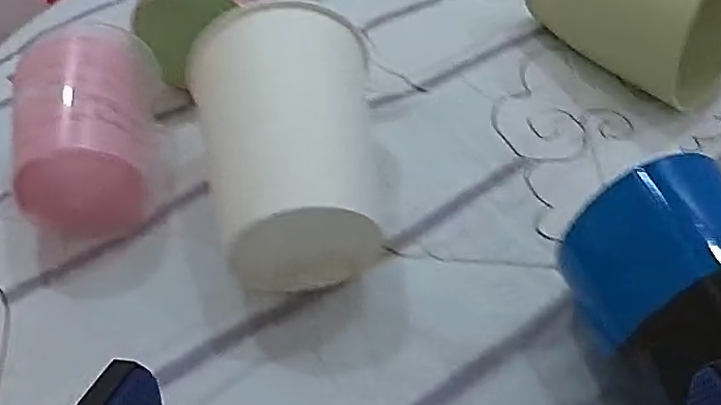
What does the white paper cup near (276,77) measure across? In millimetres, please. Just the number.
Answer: 56
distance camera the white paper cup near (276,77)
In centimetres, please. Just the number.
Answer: 21.3
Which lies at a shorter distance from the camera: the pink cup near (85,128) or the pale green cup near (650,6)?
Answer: pink cup
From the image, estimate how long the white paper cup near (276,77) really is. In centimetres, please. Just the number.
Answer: 10.7
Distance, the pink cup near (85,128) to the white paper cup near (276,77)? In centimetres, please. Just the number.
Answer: 7.7
